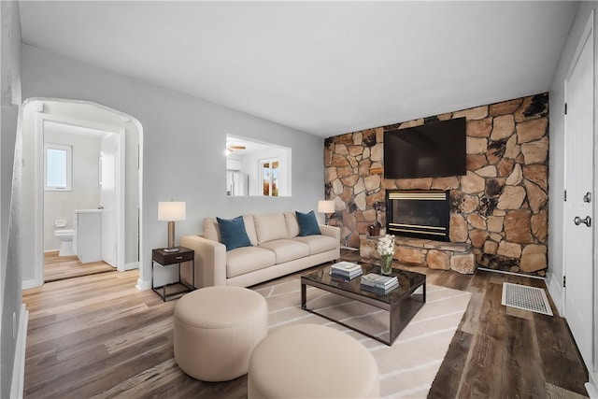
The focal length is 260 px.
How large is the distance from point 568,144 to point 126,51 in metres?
4.14

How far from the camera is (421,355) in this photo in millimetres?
1825

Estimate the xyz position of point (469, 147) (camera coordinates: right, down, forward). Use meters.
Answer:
(2.68, -0.82, 4.08)

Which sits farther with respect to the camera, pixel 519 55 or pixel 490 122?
pixel 490 122

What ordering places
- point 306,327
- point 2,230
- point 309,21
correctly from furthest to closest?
point 309,21 > point 306,327 > point 2,230

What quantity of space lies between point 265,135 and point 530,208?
4109 millimetres

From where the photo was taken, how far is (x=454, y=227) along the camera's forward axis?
421cm

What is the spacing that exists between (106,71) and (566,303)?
5004mm

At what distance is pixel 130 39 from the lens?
2.26 metres

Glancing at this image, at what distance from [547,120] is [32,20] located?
220 inches

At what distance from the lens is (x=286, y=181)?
530 centimetres

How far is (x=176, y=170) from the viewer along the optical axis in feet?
11.0

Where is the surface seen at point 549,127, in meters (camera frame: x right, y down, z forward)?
(3.29, -0.94, 3.40)

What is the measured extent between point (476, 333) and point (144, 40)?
3743 mm

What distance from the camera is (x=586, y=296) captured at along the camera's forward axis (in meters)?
1.77

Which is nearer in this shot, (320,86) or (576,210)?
(576,210)

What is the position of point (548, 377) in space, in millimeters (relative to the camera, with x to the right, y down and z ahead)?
(1560, 1108, 1619)

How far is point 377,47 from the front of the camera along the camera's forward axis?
7.77ft

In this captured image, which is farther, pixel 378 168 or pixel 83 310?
pixel 378 168

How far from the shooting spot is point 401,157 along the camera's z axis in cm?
467

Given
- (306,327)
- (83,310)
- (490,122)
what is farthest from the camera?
(490,122)

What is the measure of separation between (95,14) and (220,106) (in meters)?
1.92

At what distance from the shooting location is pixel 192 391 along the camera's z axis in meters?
1.50
